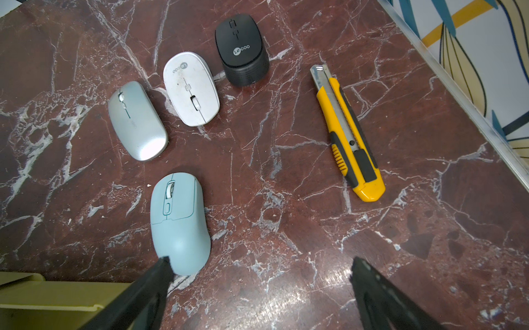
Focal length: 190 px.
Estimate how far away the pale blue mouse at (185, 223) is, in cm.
20.0
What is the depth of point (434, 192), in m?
0.198
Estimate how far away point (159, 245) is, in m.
0.199
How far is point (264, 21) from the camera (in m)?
0.260
